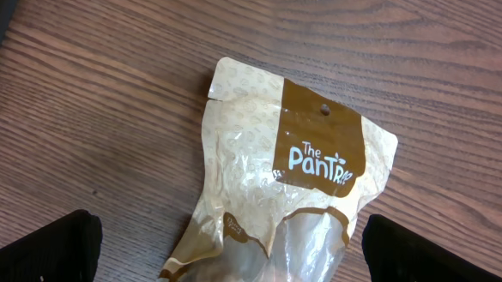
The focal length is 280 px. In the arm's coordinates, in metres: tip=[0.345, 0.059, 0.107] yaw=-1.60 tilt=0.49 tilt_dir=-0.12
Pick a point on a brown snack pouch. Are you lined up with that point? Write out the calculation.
Brown snack pouch: pixel (299, 154)
Where the gripper would land: (222, 190)
Gap right in the picture ~ 0.043 m
Gap up in the picture ~ 0.022 m
Picture right, in the arm's axes = (cos(yaw), sin(yaw)) = (cos(-1.60), sin(-1.60)) = (-0.029, -1.000)
Picture up, in the arm's axes = (-sin(yaw), cos(yaw)) = (1.000, -0.029)
Move = gap right * picture right + gap up * picture up = 0.043 * (-0.029, -1.000) + 0.022 * (1.000, -0.029) = (0.021, -0.044) m
Target = tip + move = (0.345, 0.059) + (0.021, -0.044) = (0.366, 0.015) m
Distance to move = sqrt(0.021**2 + (-0.044)**2) = 0.049 m
Lined up (within 0.02 m)? 0.049 >= 0.02, so no
